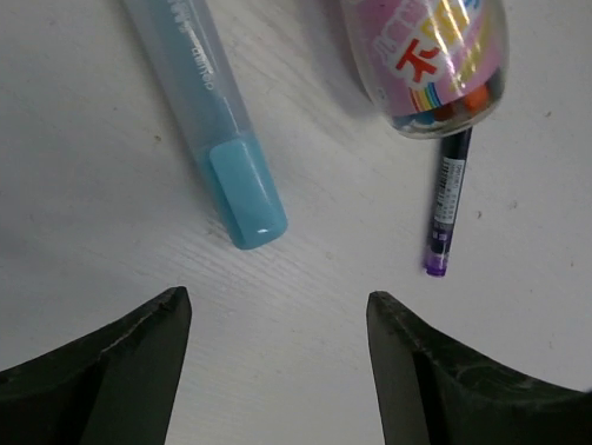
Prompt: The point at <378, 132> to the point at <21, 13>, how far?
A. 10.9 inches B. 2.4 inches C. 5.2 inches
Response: C

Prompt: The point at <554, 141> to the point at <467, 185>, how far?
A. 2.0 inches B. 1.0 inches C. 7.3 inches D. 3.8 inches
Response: A

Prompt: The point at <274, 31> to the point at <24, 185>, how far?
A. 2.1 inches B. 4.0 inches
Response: B

